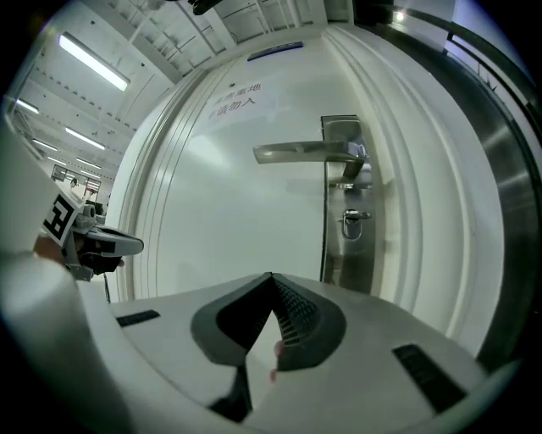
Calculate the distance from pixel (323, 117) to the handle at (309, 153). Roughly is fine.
Straight line: 6 inches.
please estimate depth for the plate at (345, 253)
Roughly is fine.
Depth: 6 inches.
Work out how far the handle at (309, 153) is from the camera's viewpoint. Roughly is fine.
About 5 inches.
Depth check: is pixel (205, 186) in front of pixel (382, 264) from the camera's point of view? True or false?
False.
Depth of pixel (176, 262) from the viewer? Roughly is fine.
It's roughly 10 inches from the lens.
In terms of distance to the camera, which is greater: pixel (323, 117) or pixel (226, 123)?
Pixel (226, 123) is deeper.
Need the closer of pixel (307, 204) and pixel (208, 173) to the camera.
Pixel (307, 204), I think.
